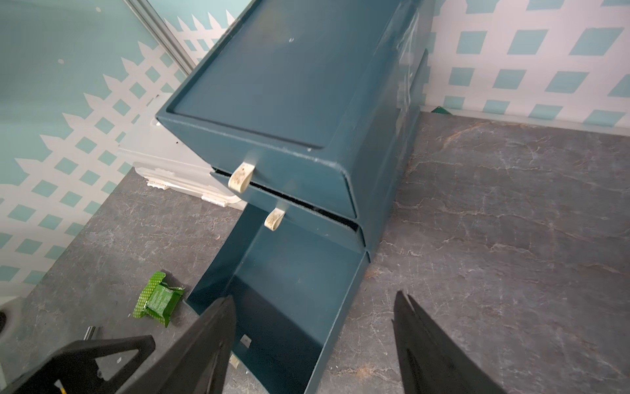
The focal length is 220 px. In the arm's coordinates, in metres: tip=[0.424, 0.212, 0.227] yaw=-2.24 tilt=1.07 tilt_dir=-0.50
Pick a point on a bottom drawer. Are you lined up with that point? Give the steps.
Bottom drawer: pixel (289, 275)
Where the gripper would land if lowered straight down: (362, 335)
Gap right in the image ≈ -0.096 m
Gap up in the image ≈ 0.070 m
Image right, in the arm's axes = (cos(yaw), sin(yaw)) = (cos(-2.24), sin(-2.24)) = (-0.620, -0.784)
Image up, in the arm's axes = (-sin(yaw), cos(yaw)) = (0.784, -0.620)
Move = gap right × image right + gap up × image up = -0.096 × (-0.620, -0.784) + 0.070 × (0.784, -0.620) = (0.114, 0.032) m
Target = tip + move = (0.424, 0.212) + (0.114, 0.032) = (0.538, 0.244) m
Distance to move = √(0.114² + 0.032²) = 0.118 m
Lined up (within 0.02 m)? 0.118 ≥ 0.02, so no
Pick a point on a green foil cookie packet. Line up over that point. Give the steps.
Green foil cookie packet: pixel (158, 300)
Where the gripper would land if lowered straight down: (362, 335)
Gap right in the image ≈ -0.319 m
Gap up in the image ≈ 0.045 m
Image right, in the arm's axes = (cos(yaw), sin(yaw)) = (cos(-2.24), sin(-2.24)) = (-0.620, -0.784)
Image up, in the arm's axes = (-sin(yaw), cos(yaw)) = (0.784, -0.620)
Move = gap right × image right + gap up × image up = -0.319 × (-0.620, -0.784) + 0.045 × (0.784, -0.620) = (0.233, 0.222) m
Target = tip + move = (0.424, 0.212) + (0.233, 0.222) = (0.657, 0.434) m
Distance to move = √(0.233² + 0.222²) = 0.322 m
Lined up already (within 0.02 m)? 0.322 ≥ 0.02, so no
